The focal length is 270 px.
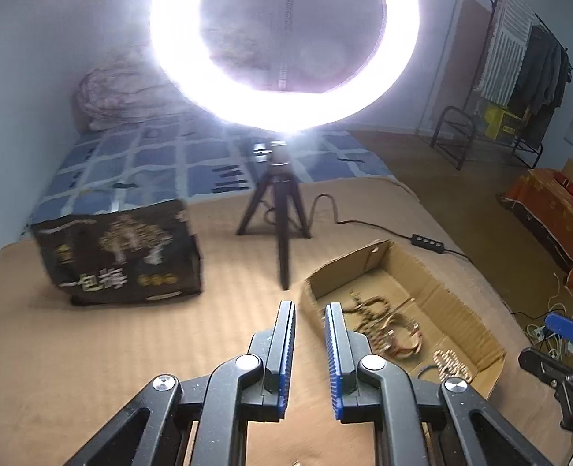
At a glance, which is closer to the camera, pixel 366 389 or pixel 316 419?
pixel 366 389

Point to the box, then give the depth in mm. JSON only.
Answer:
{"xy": [453, 298], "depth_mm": 312}

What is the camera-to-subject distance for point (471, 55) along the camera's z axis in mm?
1434

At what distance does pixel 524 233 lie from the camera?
1106 millimetres

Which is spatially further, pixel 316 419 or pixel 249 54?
pixel 316 419

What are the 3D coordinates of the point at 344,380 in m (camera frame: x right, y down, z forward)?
(0.016, 0.042, 0.068)

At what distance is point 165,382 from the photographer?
6.4 centimetres

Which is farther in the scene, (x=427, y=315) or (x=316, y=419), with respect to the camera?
(x=427, y=315)

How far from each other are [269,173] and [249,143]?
1.490ft

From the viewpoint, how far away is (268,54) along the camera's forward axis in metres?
0.227

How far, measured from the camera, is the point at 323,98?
10.26 inches

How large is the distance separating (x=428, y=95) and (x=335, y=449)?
2.186m

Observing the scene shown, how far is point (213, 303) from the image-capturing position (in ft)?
1.157

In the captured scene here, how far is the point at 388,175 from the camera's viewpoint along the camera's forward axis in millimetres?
671

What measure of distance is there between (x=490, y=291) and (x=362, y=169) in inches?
17.18

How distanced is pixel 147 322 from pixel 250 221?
248 mm

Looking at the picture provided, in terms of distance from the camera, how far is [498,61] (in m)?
1.097

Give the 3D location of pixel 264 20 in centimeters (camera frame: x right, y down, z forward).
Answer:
(-2.6, -20.4, 20.1)
